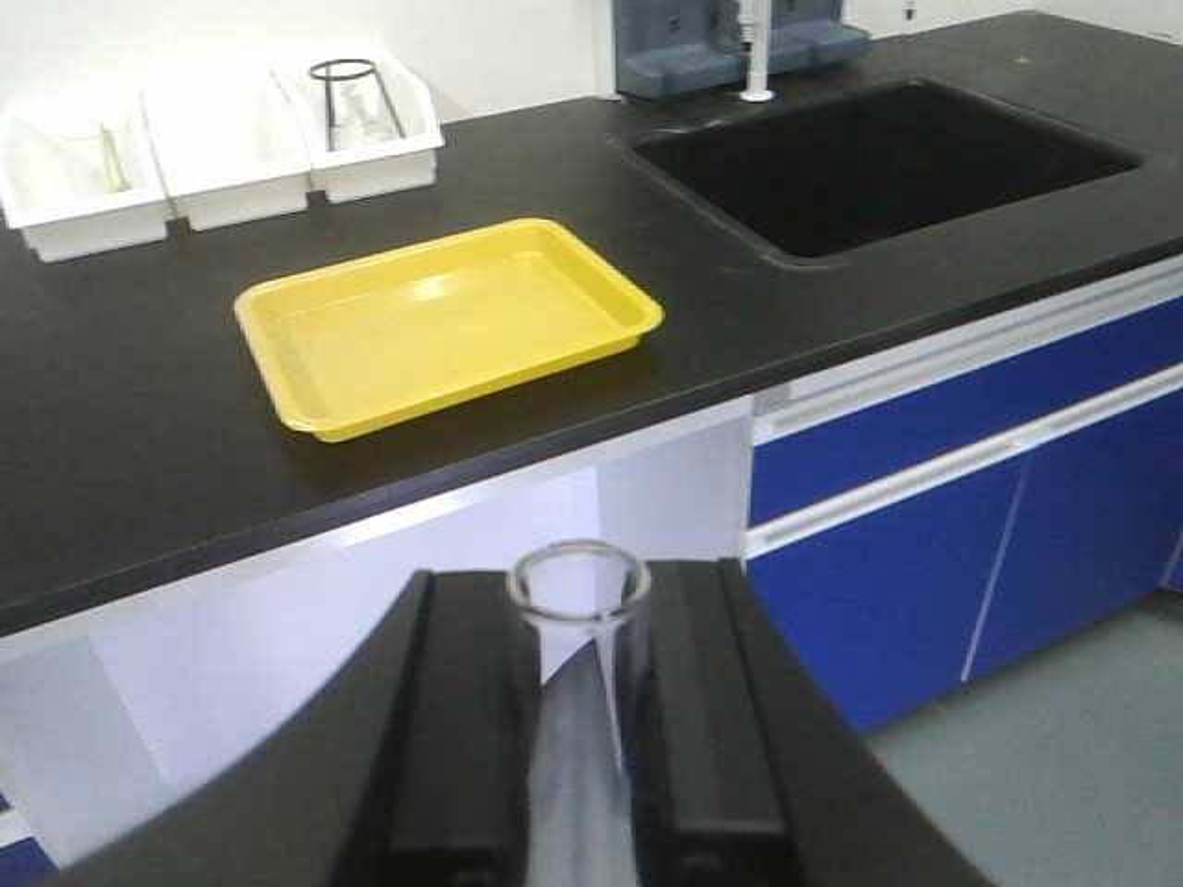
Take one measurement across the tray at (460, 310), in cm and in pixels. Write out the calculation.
True size ≈ 32.9 cm
Edge pixels: (263, 374), (606, 264)
Size in pixels = √((606 - 263)² + (374 - 264)²) = 360 px
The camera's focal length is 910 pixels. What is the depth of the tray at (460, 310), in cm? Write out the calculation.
Depth = focal length × true size / size in pixels = 910 × 32.9 / 360 = 83.2 cm
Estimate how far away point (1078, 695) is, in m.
1.391
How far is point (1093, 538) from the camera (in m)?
1.251
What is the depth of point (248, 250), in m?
1.010
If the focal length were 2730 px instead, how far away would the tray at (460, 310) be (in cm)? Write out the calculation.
Depth = focal length × true size / size in pixels = 2730 × 32.9 / 360 = 249.5 cm
